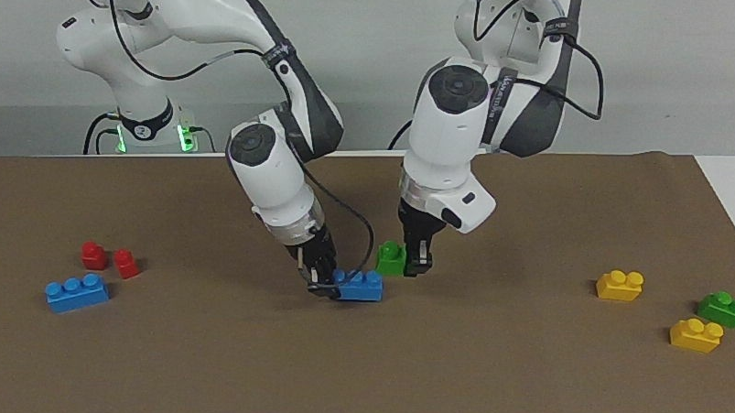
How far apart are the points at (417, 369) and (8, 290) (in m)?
0.749
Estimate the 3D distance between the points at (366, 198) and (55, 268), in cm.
62.1
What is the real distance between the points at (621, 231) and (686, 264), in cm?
13.0
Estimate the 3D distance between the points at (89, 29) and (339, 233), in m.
0.610
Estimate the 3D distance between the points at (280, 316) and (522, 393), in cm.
43.0
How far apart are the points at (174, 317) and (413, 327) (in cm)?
42.5
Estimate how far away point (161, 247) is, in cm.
108.9
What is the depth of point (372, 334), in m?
0.988
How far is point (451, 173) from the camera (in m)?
0.703
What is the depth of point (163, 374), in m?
0.937
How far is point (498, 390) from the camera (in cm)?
93.1
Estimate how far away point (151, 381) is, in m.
0.927
